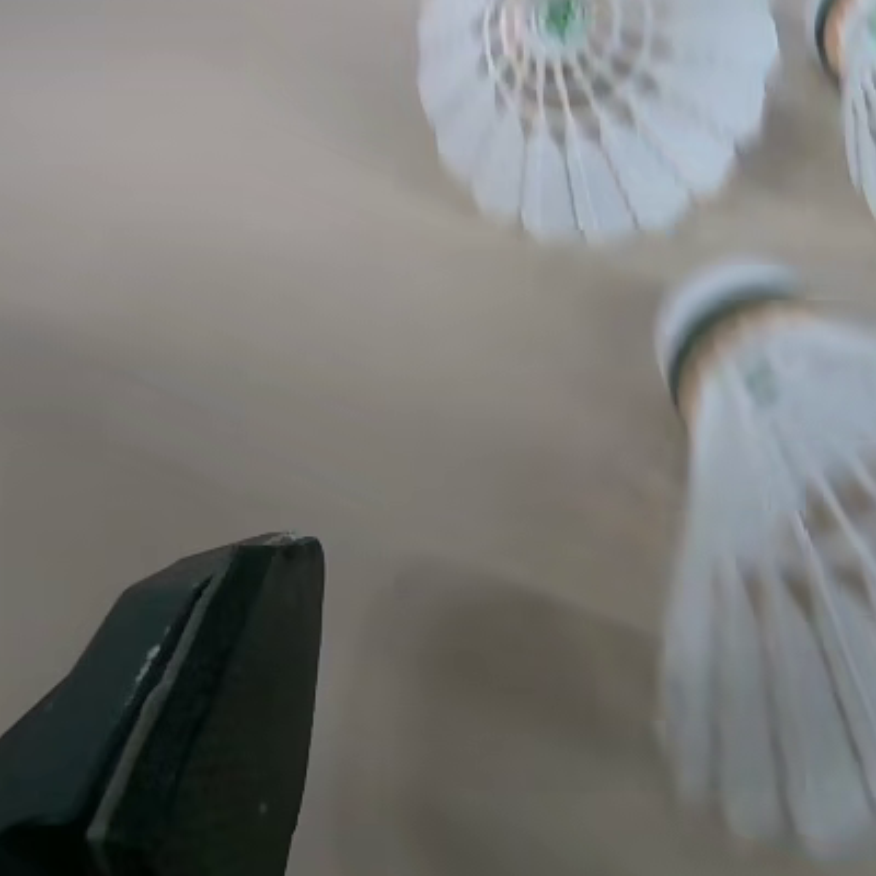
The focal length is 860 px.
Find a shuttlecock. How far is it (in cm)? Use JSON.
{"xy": [592, 79], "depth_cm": 17.6}
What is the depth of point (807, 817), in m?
0.094
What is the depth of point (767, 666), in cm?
10.2
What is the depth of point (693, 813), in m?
0.098
